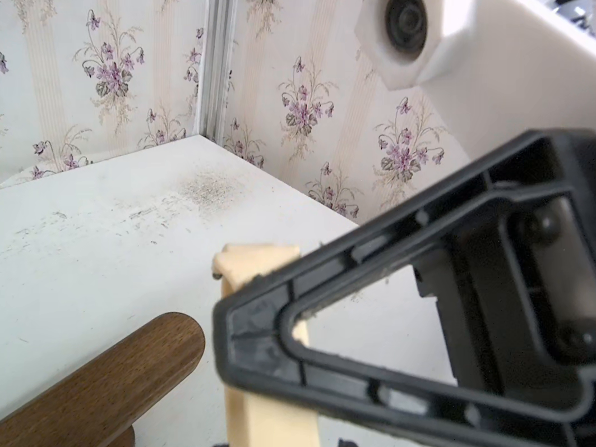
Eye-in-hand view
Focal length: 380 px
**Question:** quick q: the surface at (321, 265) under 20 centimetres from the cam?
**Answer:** yep

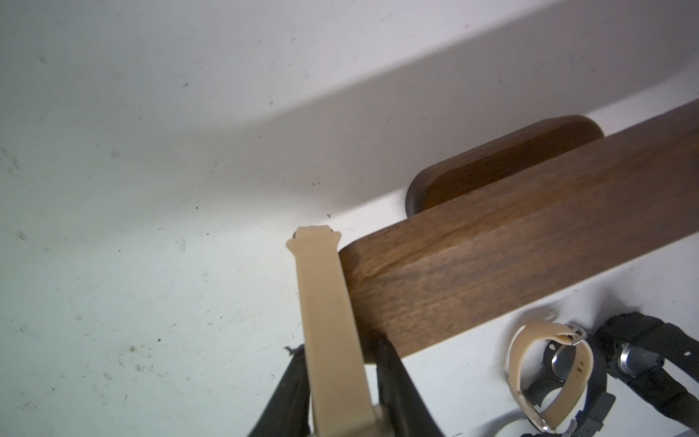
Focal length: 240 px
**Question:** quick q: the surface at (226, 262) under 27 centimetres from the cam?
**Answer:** yep

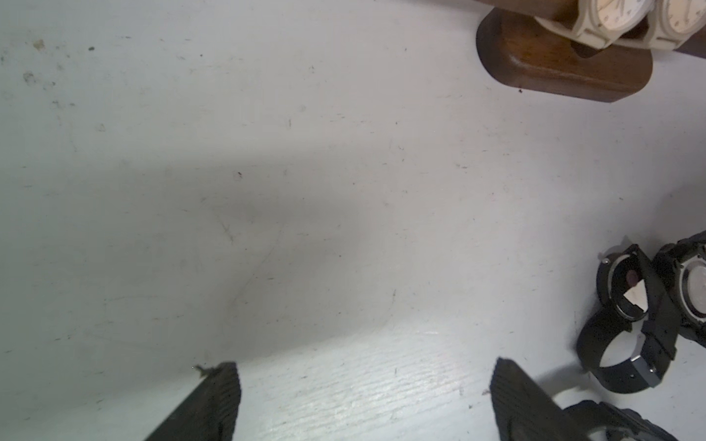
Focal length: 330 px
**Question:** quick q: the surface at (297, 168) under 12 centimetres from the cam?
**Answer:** nope

